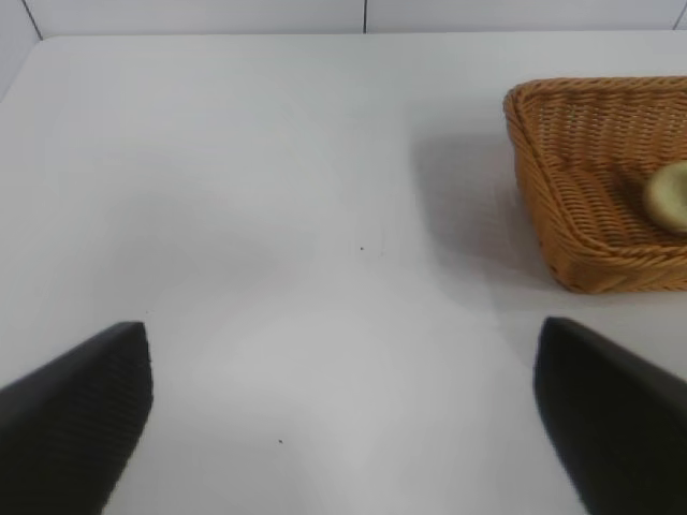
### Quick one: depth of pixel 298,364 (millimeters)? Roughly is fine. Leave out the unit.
392

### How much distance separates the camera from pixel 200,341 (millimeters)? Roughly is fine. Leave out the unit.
402

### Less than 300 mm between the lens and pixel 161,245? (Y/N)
N

